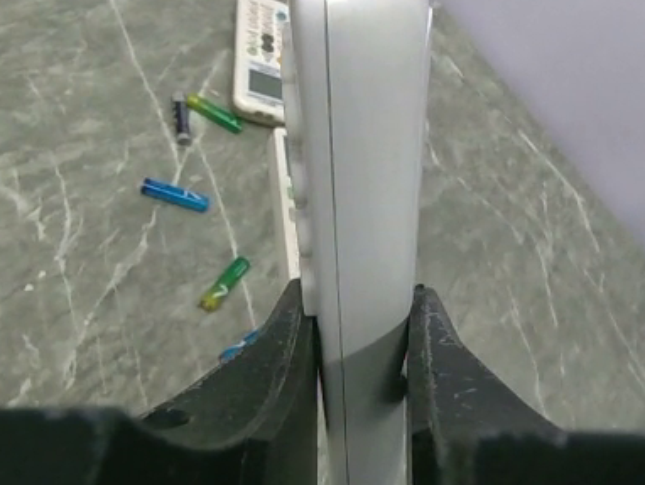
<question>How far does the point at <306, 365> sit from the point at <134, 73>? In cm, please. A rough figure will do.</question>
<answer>Just about 44 centimetres.</answer>
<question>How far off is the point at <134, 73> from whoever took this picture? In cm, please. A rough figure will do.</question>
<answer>Somewhere near 49 centimetres.</answer>
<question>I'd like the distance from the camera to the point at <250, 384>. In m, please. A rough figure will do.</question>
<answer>That's 0.09 metres.</answer>
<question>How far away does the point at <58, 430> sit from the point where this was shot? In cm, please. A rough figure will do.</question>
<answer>I'd estimate 4 centimetres.</answer>
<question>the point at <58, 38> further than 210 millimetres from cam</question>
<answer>yes</answer>
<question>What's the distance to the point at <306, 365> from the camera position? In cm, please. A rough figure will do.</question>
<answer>Approximately 10 centimetres.</answer>
